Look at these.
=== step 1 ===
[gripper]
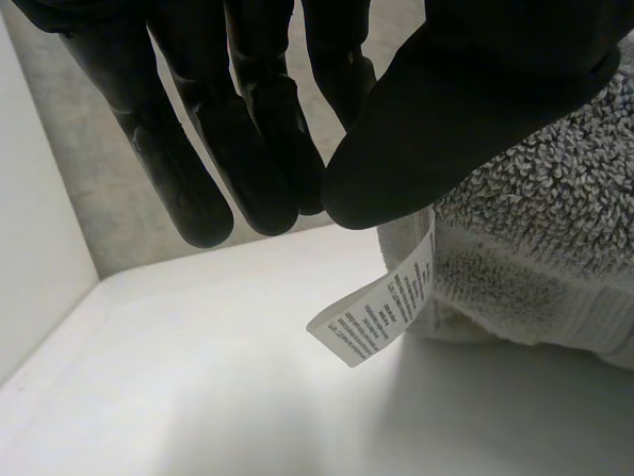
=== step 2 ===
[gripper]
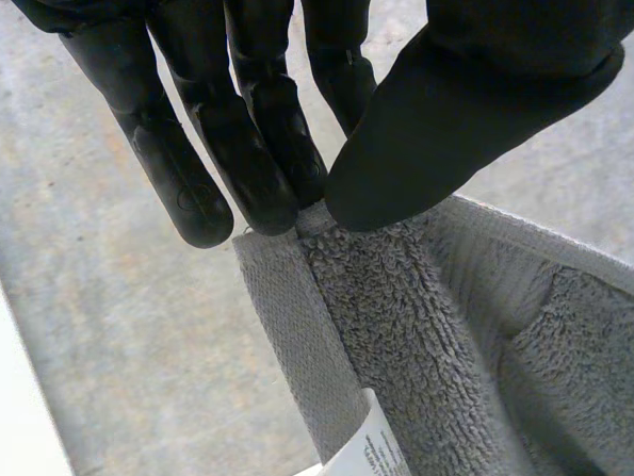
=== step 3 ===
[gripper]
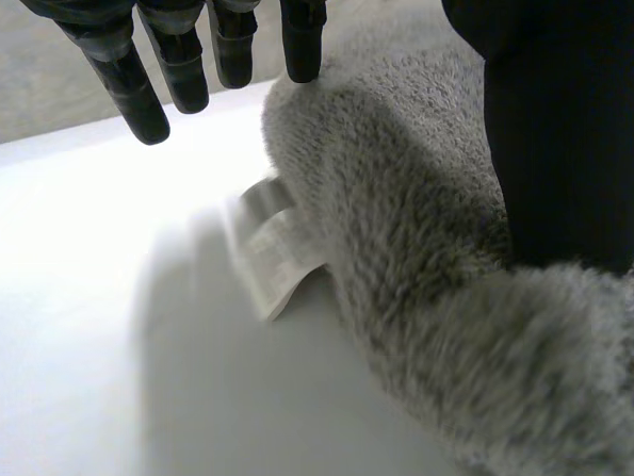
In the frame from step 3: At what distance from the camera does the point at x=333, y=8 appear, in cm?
around 61.7 cm
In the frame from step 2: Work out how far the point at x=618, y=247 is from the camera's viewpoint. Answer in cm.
around 77.9 cm
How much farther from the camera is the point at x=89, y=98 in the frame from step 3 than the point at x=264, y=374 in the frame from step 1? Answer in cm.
24.4 cm
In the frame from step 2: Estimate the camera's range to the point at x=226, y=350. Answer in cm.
around 66.0 cm
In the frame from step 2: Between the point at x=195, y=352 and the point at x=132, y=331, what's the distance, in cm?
around 10.1 cm
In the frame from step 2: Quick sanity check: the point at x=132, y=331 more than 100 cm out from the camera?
no
